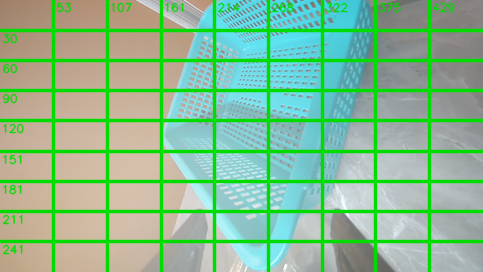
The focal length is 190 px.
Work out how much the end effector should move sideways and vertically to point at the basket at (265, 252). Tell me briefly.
It needs 2 millimeters to the left and 42 millimeters down.
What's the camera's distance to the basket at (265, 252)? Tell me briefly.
The basket at (265, 252) sits about 123 millimeters away.
